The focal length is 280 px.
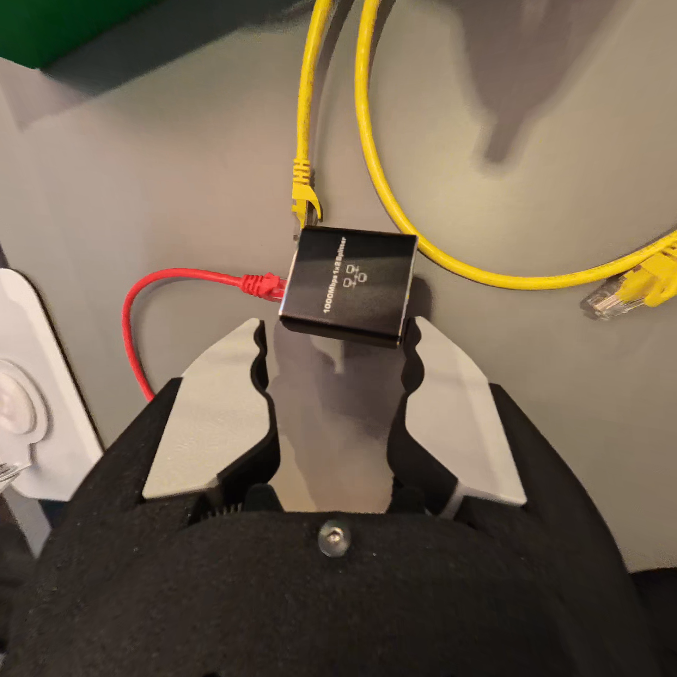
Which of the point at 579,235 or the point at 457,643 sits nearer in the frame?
the point at 457,643

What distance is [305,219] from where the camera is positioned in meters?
0.149

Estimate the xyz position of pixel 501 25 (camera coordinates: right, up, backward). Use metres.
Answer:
(0.067, 0.128, -0.116)

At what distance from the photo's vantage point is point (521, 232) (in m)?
0.133

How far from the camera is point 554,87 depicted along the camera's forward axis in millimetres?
117

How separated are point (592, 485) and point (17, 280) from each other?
0.419 meters

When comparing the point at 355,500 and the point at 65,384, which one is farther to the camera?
the point at 65,384

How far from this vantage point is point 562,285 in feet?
0.426

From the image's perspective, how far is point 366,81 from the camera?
0.126 m

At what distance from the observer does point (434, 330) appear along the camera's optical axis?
4.50 inches

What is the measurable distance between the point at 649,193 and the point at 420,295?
0.099 meters

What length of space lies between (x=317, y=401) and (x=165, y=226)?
15.0 centimetres

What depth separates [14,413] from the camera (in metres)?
0.261

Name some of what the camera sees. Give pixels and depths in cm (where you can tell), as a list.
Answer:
- red cord [183,274]
- yellow plug [303,194]: 14.1 cm
- grey table [146,201]: 18.1 cm
- small black switch box [352,286]: 11.7 cm

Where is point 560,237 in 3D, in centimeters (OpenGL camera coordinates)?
(10.1, 4.6, -13.0)

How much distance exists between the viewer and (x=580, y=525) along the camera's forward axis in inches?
2.17

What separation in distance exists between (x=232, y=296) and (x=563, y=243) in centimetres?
18.0

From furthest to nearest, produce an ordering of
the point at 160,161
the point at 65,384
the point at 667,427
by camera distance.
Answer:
the point at 65,384 → the point at 160,161 → the point at 667,427
